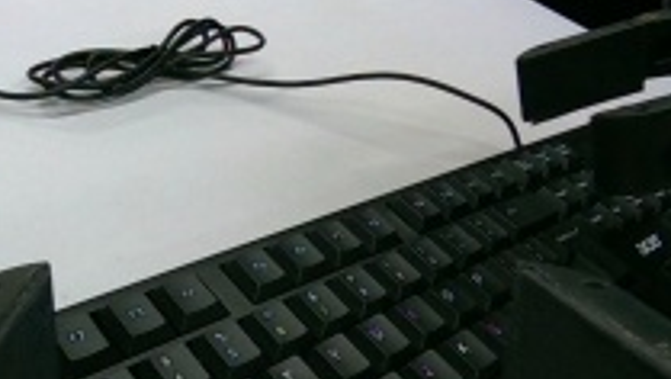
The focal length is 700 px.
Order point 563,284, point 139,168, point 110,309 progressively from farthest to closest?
point 139,168, point 110,309, point 563,284

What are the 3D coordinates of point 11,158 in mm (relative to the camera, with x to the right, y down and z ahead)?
(-130, -13, 266)

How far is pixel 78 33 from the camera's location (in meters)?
0.37

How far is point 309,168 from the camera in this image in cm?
32.8

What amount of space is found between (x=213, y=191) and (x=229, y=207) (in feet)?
0.04

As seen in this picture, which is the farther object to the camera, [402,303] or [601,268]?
[601,268]

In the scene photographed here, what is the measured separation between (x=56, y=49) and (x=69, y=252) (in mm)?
154

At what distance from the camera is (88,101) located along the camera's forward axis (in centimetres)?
31.6

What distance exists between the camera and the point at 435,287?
248 millimetres

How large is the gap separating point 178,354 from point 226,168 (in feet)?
0.44

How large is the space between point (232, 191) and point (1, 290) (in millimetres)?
210

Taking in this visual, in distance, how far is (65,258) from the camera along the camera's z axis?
9.12 inches

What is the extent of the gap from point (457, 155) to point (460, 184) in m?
0.07

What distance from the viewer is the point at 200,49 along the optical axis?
36.6 cm

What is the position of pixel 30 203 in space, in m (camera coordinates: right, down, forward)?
(-0.114, 0.005, 0.248)

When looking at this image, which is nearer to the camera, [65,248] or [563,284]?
[563,284]

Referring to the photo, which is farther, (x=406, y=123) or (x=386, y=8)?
(x=386, y=8)

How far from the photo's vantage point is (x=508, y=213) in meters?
0.30

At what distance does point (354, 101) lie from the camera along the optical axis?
1.299 ft

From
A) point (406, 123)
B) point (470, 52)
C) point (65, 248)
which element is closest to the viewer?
point (65, 248)

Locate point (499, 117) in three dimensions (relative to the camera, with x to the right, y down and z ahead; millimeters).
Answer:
(84, -37, 392)

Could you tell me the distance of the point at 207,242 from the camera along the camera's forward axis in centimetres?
26.3

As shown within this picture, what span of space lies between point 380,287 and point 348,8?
1.048ft
